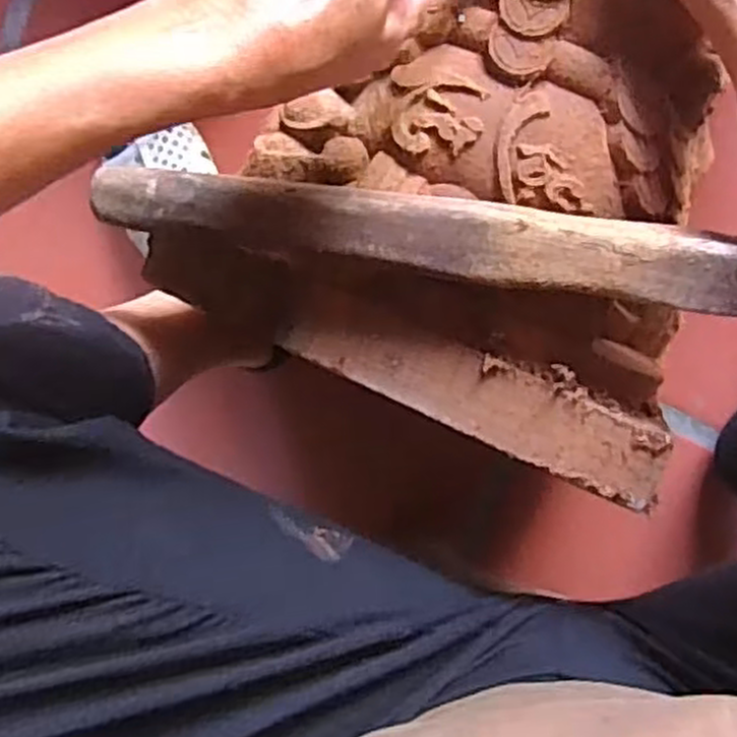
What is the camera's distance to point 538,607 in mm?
457

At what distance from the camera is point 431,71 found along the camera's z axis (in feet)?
1.312

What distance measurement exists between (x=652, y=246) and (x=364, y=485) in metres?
0.369

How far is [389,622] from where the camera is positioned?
401 millimetres

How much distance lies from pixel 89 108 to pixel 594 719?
0.248m

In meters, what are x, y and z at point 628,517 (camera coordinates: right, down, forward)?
(0.203, 0.110, 0.618)

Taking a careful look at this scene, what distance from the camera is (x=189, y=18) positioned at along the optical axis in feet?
0.846

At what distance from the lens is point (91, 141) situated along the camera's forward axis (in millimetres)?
251

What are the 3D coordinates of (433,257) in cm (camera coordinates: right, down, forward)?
(3.3, -5.5, 37.3)

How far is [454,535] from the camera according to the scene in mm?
661

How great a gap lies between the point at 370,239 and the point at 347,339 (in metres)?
0.063

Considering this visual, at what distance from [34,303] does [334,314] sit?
14.2cm

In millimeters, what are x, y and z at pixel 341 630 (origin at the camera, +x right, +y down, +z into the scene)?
(-9, 112, 379)

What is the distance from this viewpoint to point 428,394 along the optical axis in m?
0.414

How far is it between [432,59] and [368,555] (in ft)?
0.870

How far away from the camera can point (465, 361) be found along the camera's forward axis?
408 millimetres

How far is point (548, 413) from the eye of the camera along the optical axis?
40.3 cm

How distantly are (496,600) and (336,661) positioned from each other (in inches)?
4.51
